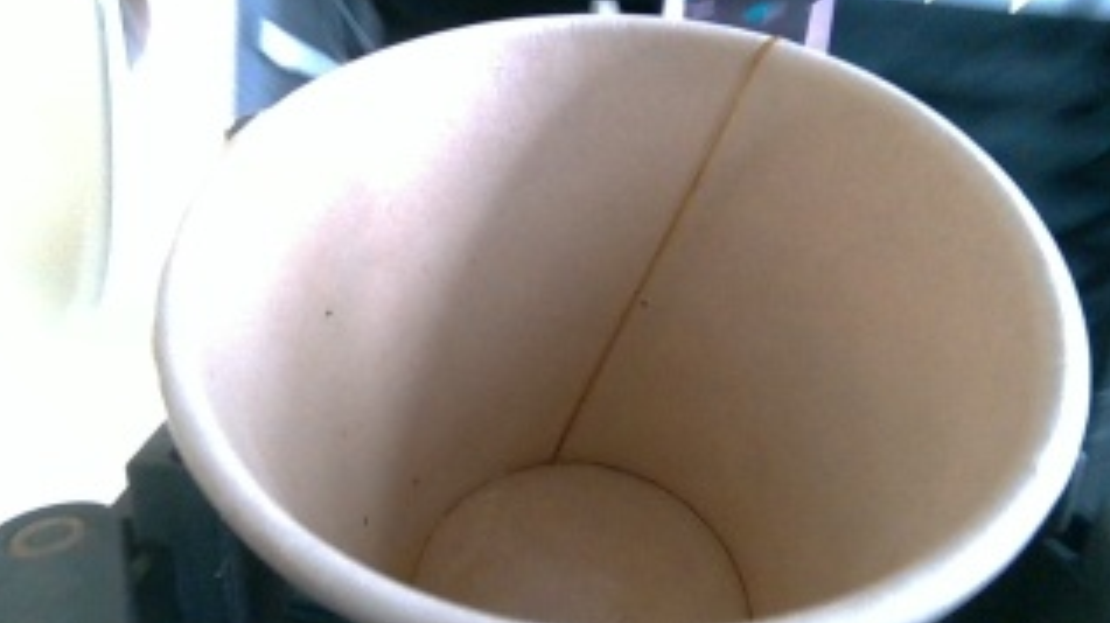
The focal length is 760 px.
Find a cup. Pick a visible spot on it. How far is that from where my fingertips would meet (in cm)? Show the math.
Where the fingertips would meet: at (559, 355), depth ≈ 11.2 cm
Cup: at (597, 348), depth ≈ 15.4 cm
Ahead = object depth - fingertip depth = 15.4 - 11.2 = 4.2 cm
Right of the fingertips ≈ 1.1 cm
Down from the fingertips ≈ 0.1 cm
Distance = sqrt(ahead^2 + right^2 + down^2) = sqrt(4.2^2 + 1.1^2 + 0.1^2) = 4.3 cm
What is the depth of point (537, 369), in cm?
15.5
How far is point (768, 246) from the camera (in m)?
0.107
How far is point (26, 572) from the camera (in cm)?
6.2
